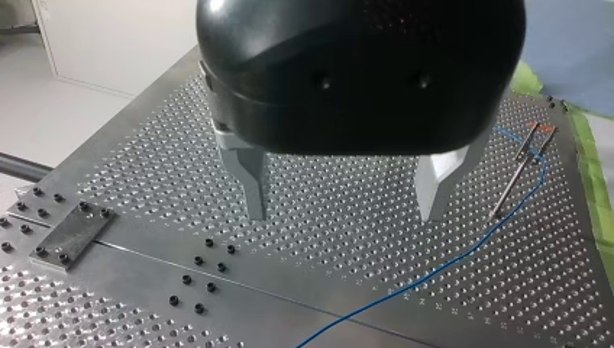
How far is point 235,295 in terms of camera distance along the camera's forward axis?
513 millimetres

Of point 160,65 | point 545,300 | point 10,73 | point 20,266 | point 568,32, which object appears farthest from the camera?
point 10,73

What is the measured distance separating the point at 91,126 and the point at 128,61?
31.2cm

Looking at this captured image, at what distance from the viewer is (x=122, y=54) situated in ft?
5.947

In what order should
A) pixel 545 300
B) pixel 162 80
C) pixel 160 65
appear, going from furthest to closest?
pixel 160 65 → pixel 162 80 → pixel 545 300

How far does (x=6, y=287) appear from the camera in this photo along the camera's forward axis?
0.479 metres

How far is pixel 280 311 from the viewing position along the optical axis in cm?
50.6

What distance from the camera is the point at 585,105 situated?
102.5 centimetres

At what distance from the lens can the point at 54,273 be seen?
50.2 cm

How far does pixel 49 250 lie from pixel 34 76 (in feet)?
5.934

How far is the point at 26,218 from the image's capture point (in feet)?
1.809

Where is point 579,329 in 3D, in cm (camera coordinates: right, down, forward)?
(33.1, 17.5, 54.4)

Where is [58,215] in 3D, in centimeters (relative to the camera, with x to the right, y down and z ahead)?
(-32.2, 3.5, 56.1)

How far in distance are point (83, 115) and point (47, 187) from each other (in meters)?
1.375

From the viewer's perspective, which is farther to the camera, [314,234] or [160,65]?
[160,65]

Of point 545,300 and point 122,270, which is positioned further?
point 545,300

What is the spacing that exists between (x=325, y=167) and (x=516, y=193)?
318 millimetres

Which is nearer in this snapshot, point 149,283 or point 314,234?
point 149,283

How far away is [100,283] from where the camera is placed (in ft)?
1.642

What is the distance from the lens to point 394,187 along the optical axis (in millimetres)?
696

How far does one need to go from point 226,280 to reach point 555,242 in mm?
480

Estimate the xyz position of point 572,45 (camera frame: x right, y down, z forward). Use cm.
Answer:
(66.1, -36.0, 111.9)

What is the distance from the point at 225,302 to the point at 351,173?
304 mm
